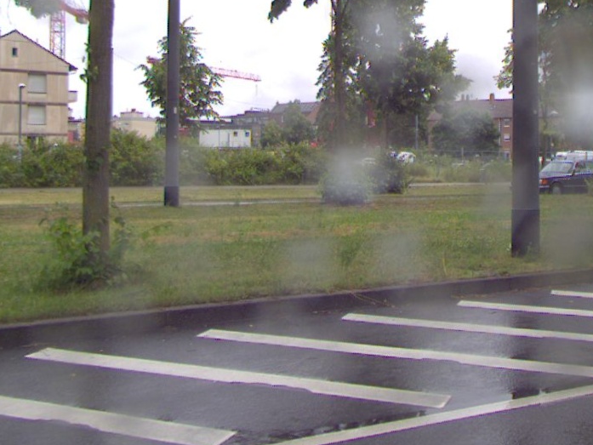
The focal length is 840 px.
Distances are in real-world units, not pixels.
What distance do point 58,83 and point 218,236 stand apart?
72186 mm

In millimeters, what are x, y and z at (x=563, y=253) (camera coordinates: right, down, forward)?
(3082, 341, 9550)

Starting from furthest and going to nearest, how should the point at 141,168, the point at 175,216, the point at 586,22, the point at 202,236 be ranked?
the point at 141,168, the point at 586,22, the point at 175,216, the point at 202,236

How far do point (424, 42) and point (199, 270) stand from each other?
30.1 meters

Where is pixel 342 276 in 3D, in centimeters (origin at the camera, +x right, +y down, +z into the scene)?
(43, 47, 783)

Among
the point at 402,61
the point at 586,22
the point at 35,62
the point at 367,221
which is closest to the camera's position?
the point at 367,221

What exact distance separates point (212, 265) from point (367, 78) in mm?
29990

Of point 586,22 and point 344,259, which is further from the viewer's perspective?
point 586,22

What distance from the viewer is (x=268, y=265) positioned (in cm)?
857

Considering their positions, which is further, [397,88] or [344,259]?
[397,88]

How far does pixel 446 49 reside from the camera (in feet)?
119

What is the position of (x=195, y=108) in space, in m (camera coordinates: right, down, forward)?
(-3.94, -4.32, 32.94)

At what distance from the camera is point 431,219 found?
573 inches

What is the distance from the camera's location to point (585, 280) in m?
9.08

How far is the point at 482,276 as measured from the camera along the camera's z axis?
8.43m

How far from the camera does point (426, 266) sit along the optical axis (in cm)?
861

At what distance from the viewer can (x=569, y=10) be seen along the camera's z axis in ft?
81.9

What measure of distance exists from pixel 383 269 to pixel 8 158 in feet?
112

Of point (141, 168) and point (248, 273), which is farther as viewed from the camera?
point (141, 168)

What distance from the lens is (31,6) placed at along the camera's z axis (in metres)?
17.9

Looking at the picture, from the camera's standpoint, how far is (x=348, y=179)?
22106mm

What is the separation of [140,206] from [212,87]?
51.0 feet

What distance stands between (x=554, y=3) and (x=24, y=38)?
60.6 meters
